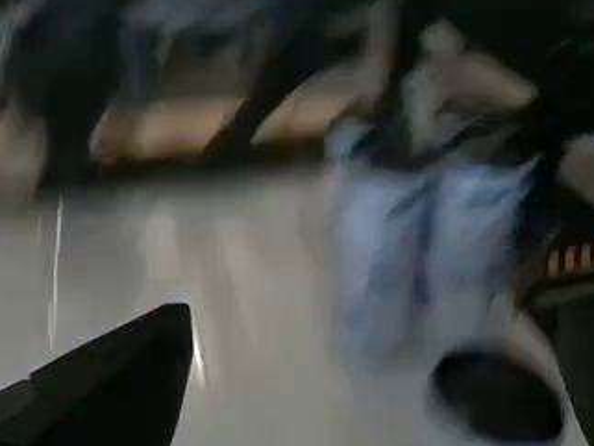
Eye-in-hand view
- Estimate depth: the point at x=526, y=437.
[A] 46.2 centimetres
[B] 22.0 centimetres
- [B] 22.0 centimetres
- Estimate depth: the point at x=230, y=248.
[A] 39.1 centimetres
[B] 57.4 centimetres
- [B] 57.4 centimetres
- Estimate depth: the point at x=239, y=346.
[A] 47.1 centimetres
[B] 24.0 centimetres
- [A] 47.1 centimetres
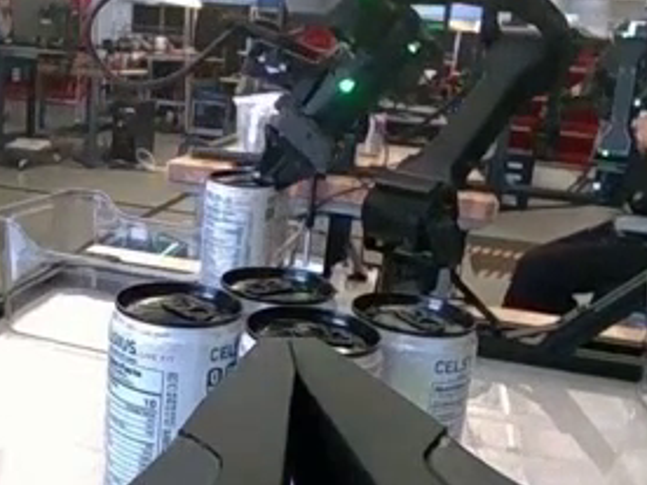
- Estimate depth: the point at x=167, y=326.
[A] 12.2 centimetres
[B] 19.1 centimetres
[C] 30.0 centimetres
- [C] 30.0 centimetres
- Estimate depth: the point at x=202, y=378.
[A] 18.5 centimetres
[B] 30.7 centimetres
- [B] 30.7 centimetres
- Estimate depth: the point at x=141, y=455.
[A] 31.6 centimetres
[B] 14.5 centimetres
- [A] 31.6 centimetres
